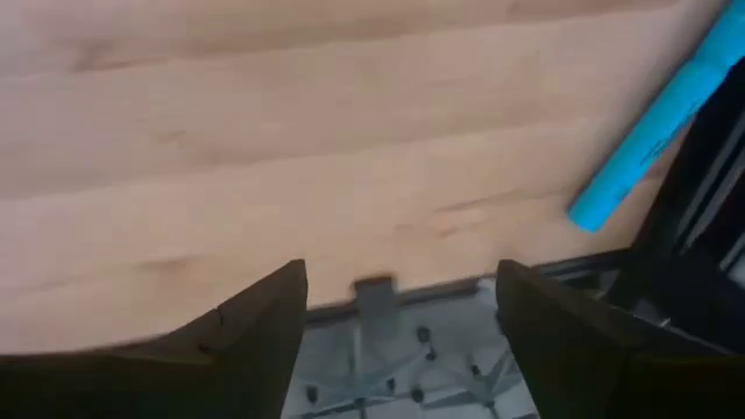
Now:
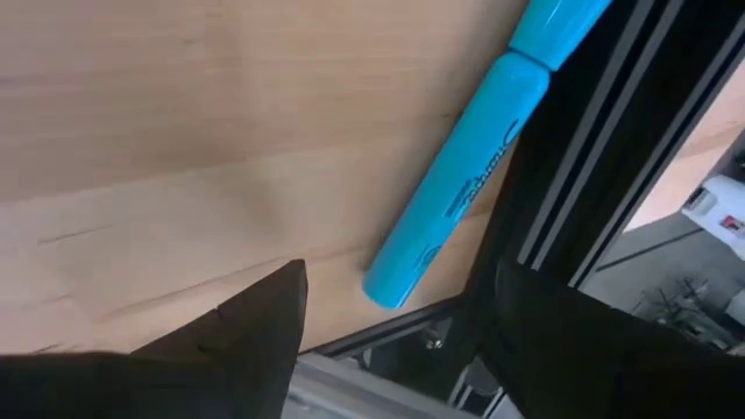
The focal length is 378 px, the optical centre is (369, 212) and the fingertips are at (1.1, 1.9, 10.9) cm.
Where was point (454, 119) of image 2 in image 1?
[647, 104]
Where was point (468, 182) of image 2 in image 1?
[659, 141]
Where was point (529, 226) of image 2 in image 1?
[699, 182]
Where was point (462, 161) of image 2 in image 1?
[655, 128]
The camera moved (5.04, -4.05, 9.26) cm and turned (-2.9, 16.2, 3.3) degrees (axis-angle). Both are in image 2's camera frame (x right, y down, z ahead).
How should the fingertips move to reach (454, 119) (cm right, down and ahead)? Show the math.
Match in image 1: (647, 104)
Lens distortion: too large to triangulate
Depth by eye ≈ 11.9 cm
Right of the camera = (x - centre x) * depth / focal length = (454 - 369) * 11.9 / 378 = 2.7 cm
Down from the camera = (y - centre y) * depth / focal length = (119 - 212) * 11.9 / 378 = -2.9 cm
Offset = (right, down, depth) - fingertips = (2.7, -2.9, 11.9) - (1.1, 1.9, 10.9) = (1.6, -4.8, 1.0) cm
Between the fingers? no
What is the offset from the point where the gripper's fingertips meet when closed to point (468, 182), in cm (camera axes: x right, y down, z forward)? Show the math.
Match in image 1: (659, 141)
Lens distortion: small
Without the rotation = (659, 141) rotated by (2.9, -16.2, -3.3) degrees = (514, 121)
Shift in y = 121 - 182 = -61 px
Pixels from centre = 121 - 212 = -91 px
Depth = (focal length * move down - pixels from centre * move ahead) / shift = (378 * (-4.05) - (-91) * 9.26) / (-61) = (-1530.9 - (-842.66)) / (-61) = -688.24 / (-61) = 11.3 cm
Right of the camera = (x - centre x) * depth / focal length = (468 - 369) * 11.3 / 378 = 3.0 cm
Down from the camera = (y - centre y) * depth / focal length = (182 - 212) * 11.3 / 378 = -0.9 cm
Offset = (right, down, depth) - fingertips = (3.0, -0.9, 11.3) - (1.1, 1.9, 10.9) = (1.9, -2.8, 0.4) cm
Between the fingers? no
